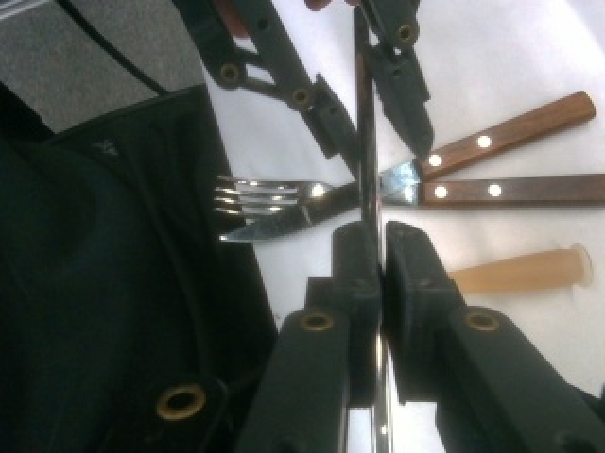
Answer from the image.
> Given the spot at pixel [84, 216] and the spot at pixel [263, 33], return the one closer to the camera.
Should be the spot at pixel [263, 33].
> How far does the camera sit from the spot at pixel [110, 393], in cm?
Approximately 23.0cm.
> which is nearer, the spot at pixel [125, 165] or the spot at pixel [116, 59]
The spot at pixel [125, 165], by the look of it.
